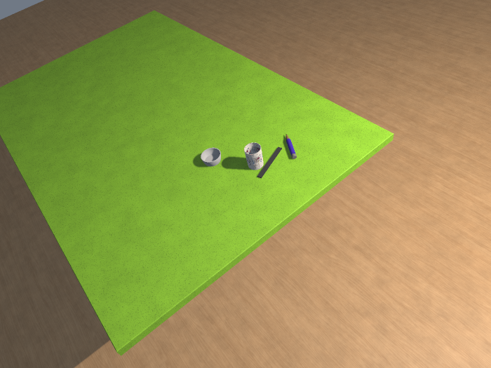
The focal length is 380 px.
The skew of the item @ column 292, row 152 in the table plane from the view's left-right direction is 81 deg.
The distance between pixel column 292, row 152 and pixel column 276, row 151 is 53 mm.
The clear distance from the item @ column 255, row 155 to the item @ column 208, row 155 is 89 mm.
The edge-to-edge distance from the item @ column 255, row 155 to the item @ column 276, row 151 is 6 mm.
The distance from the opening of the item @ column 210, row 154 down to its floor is 24 mm.
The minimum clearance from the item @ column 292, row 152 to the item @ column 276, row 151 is 20 mm.
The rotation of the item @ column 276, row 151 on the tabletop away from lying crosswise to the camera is 59 deg.
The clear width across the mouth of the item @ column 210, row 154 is 61 mm.
